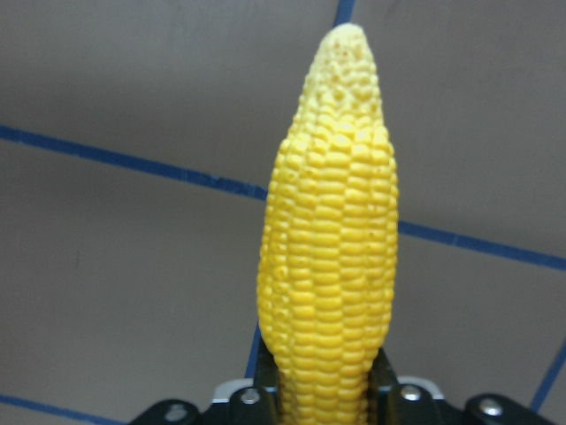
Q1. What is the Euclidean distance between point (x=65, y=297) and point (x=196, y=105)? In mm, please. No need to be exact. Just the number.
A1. 195

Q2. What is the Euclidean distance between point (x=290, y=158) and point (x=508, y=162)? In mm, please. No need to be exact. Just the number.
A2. 219

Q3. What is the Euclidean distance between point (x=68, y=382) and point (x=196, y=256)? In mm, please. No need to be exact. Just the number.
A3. 180

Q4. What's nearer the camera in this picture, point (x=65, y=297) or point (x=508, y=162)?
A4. point (x=508, y=162)

